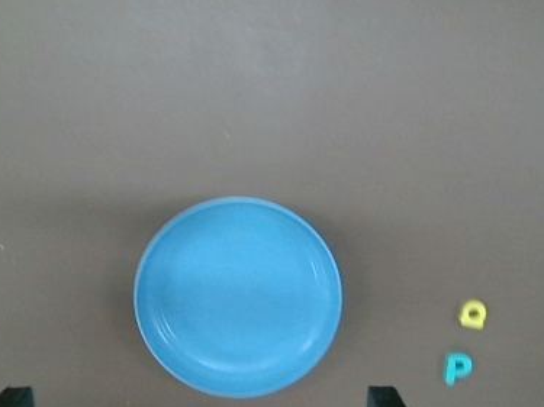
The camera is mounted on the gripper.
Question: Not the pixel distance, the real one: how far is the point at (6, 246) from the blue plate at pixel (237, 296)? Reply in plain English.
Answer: Approximately 23.1 centimeters.

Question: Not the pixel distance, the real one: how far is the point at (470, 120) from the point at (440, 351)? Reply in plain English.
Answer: Approximately 23.5 centimeters.

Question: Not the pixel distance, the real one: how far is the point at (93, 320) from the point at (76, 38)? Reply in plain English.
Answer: Approximately 27.5 centimeters.

